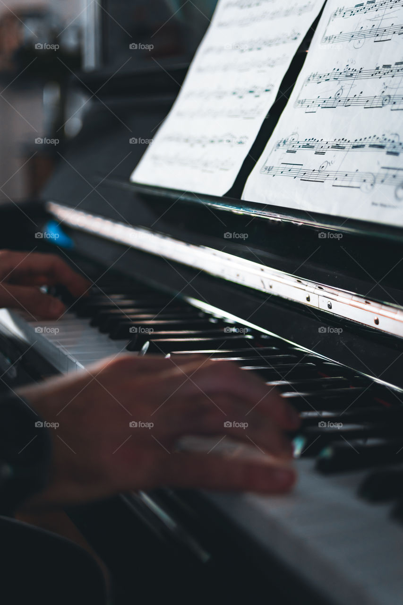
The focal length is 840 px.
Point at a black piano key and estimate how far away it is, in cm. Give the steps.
Position in the image: (166, 335)
Endpoints: (128, 343), (222, 330)
Size in the image = sqrt((222 - 128)^2 + (343 - 330)^2) = 95 px
True size ≈ 8.0 cm
Distance = focal length * true size / size in the image = 840 * 8.0 / 95 = 70.7 cm
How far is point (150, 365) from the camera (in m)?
0.562
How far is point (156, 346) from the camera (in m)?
0.674
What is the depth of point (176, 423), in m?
0.518
